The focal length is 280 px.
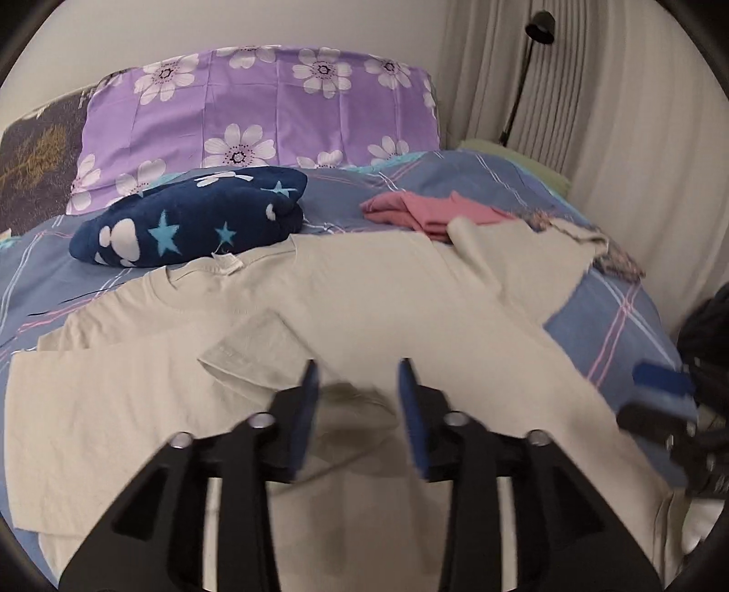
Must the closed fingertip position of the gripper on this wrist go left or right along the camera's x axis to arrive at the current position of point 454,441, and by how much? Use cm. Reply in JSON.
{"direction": "right", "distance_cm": 2.6}

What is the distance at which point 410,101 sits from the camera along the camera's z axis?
102.0 cm

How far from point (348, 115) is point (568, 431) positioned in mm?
1119

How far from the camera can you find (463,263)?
0.301 m

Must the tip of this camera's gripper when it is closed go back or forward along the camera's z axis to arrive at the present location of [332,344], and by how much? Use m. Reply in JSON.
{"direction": "forward", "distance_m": 0.066}

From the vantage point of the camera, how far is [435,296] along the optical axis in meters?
0.253

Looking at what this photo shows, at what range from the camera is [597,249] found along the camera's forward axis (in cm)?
34.5

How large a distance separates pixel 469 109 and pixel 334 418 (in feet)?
5.403

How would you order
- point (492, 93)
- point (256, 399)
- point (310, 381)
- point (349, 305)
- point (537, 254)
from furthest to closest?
point (492, 93) > point (537, 254) > point (349, 305) > point (256, 399) > point (310, 381)

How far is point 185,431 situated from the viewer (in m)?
0.125

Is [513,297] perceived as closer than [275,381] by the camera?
No

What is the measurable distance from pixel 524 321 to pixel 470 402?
0.365 feet

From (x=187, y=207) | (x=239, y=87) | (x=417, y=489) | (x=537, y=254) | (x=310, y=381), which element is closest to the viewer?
(x=310, y=381)

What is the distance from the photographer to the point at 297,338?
19.6 centimetres

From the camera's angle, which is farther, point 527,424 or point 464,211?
point 464,211

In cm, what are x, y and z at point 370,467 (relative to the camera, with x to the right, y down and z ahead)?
(0.5, 9.4, 13.1)

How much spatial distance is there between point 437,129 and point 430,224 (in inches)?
41.84

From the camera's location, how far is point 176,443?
0.060 metres

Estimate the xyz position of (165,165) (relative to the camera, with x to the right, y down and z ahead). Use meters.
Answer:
(-0.610, -0.403, 0.640)

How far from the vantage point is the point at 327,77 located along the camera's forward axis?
2.735 feet

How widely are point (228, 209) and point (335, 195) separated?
0.329 m

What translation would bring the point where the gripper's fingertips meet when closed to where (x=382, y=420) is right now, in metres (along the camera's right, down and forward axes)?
(0.013, 0.041, 0.025)

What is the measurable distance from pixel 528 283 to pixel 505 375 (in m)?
0.144

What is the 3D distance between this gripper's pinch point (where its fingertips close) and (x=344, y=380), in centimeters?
4.8

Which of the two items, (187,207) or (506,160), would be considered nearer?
(187,207)

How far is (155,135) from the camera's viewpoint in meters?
0.600

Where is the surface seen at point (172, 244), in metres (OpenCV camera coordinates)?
(-0.243, -0.065, 0.296)
